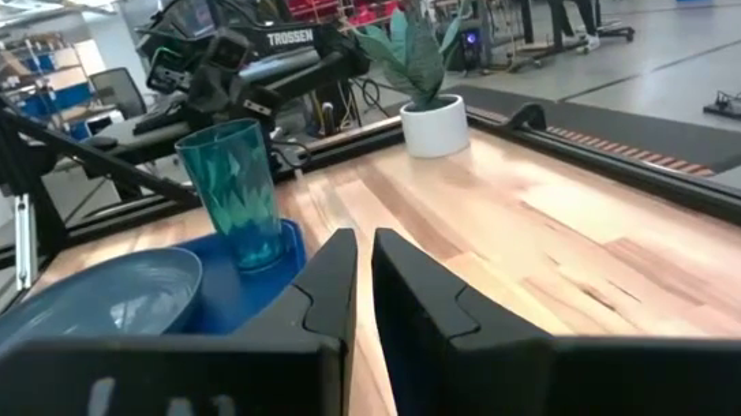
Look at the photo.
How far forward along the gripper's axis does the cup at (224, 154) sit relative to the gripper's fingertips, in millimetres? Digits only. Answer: 319
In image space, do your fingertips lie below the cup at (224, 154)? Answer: yes
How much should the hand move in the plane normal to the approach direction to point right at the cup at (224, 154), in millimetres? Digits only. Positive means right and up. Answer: -107, -81
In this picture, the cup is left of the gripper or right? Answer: left
